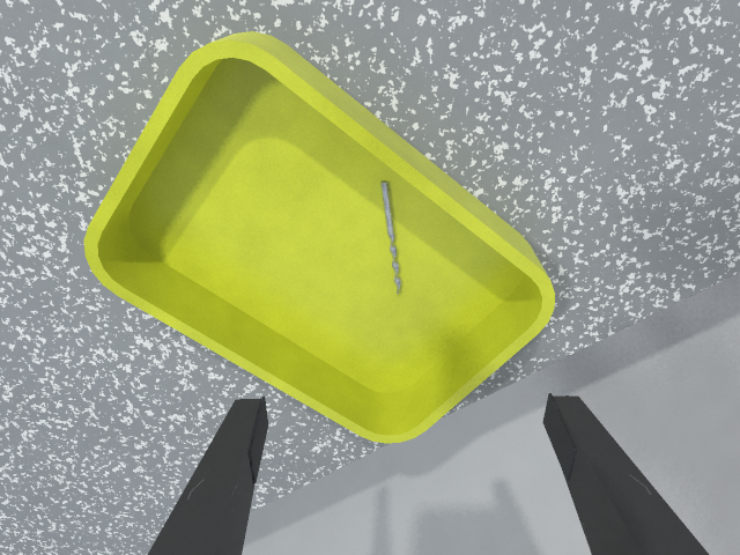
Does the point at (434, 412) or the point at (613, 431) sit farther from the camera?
The point at (613, 431)
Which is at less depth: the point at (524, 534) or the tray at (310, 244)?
The tray at (310, 244)
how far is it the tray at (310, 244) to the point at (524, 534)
0.275 metres
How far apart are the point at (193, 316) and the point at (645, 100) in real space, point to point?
0.211 metres
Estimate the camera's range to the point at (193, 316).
0.237 metres
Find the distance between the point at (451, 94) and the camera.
0.214 metres
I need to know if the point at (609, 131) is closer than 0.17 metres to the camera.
No
